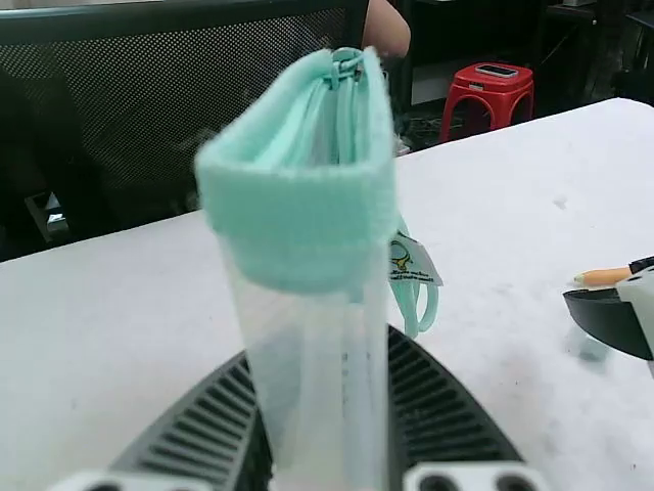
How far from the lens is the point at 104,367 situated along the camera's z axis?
1.087 ft

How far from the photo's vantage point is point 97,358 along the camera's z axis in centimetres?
34.0

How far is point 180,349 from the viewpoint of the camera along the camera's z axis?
333mm

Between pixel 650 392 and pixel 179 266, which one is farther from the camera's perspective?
pixel 179 266

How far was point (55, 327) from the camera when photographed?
371mm

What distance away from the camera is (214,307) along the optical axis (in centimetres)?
36.6

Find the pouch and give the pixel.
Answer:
(308, 235)

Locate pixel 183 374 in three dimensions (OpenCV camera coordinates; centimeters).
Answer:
(-9.7, 8.5, 31.6)

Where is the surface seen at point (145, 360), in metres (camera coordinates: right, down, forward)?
(-0.129, 0.079, 0.331)

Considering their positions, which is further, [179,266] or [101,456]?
[179,266]

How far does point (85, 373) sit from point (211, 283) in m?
0.113

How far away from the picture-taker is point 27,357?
0.350 m

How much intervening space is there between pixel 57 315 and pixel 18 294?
0.204ft

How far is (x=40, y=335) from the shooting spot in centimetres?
36.7

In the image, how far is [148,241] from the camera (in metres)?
0.452

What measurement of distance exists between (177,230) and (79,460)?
236 mm
